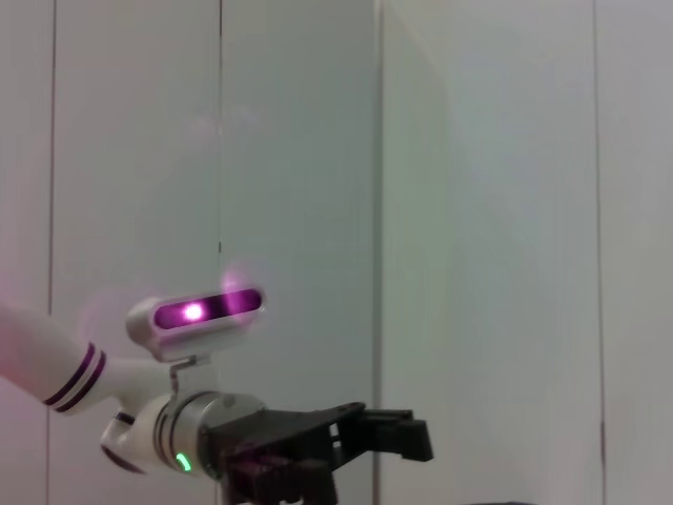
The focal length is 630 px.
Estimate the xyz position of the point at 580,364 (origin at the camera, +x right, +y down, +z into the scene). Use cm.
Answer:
(28.1, 13.0, 75.9)

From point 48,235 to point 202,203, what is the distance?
0.290 meters

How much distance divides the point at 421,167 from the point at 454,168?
13.4 cm

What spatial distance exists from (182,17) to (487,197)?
757 mm

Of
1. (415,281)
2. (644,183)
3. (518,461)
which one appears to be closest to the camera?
(644,183)

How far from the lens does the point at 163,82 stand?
127.9cm

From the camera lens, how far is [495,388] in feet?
3.082

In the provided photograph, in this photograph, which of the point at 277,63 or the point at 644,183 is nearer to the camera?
the point at 644,183

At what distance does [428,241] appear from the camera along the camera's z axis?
44.91 inches

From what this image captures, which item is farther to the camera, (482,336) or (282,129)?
(282,129)

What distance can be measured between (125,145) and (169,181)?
0.107m

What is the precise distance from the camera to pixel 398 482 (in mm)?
1286

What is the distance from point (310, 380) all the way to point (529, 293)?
0.597 meters

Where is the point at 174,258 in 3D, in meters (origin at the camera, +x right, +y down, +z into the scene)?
(-0.336, 0.007, 1.263)

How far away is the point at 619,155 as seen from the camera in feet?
2.266

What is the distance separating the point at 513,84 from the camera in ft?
2.884

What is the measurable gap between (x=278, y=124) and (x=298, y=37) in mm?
193

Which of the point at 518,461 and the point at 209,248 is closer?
the point at 518,461

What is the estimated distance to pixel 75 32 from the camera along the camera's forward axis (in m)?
1.252

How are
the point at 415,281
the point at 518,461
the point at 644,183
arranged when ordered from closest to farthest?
the point at 644,183, the point at 518,461, the point at 415,281

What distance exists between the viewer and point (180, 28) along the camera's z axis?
4.257 feet

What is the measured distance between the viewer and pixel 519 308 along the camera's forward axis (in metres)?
0.877

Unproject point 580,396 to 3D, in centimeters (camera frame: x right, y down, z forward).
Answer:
(28.1, 16.7, 75.9)
